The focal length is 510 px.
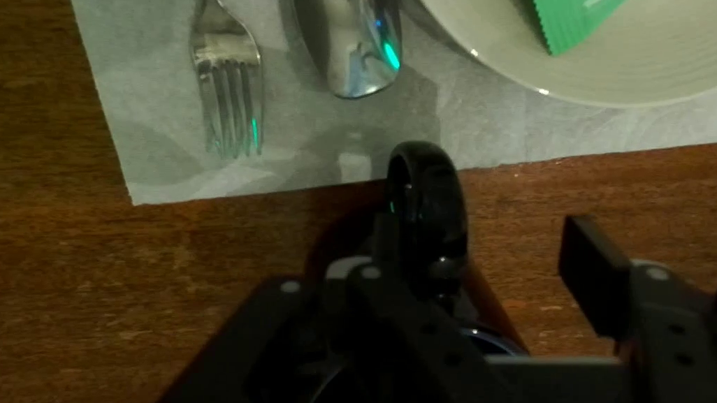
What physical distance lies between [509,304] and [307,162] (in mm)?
131

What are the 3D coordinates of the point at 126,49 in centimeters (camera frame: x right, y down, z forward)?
(-8.9, -5.9, 20.2)

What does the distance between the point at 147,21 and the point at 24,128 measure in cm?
6.8

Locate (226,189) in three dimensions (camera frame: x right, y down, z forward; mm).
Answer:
(-57, -5, 227)

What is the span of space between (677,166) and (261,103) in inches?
7.83

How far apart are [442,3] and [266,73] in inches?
2.95

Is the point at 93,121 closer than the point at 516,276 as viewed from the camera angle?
Yes

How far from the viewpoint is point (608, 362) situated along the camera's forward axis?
0.096 meters

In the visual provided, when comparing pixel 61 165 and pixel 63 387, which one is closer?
pixel 61 165

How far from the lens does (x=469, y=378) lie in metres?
0.081

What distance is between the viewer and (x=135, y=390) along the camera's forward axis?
266 millimetres

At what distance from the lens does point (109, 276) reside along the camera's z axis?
24.1cm

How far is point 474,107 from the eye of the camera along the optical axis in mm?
221

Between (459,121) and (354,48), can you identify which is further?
(459,121)

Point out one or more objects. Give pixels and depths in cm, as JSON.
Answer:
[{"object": "placemat", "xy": [139, 62], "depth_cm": 20.4}]

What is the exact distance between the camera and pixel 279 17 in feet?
0.658

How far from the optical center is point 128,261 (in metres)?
0.238

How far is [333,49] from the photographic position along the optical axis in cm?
18.4
